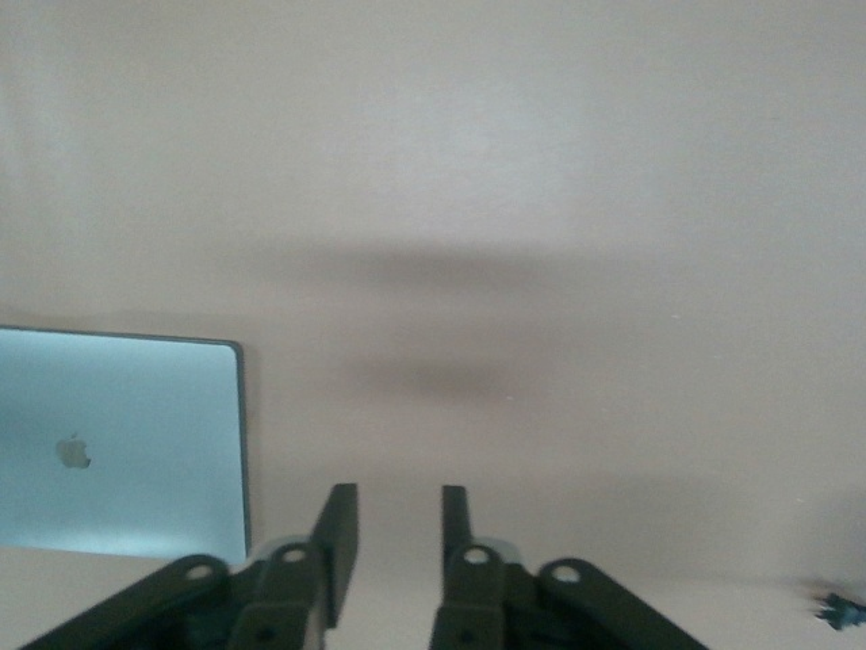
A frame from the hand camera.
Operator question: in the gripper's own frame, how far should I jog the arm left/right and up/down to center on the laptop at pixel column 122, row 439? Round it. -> left by 0.26 m and down by 0.07 m
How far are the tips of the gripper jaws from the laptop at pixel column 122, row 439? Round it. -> 0.40 m
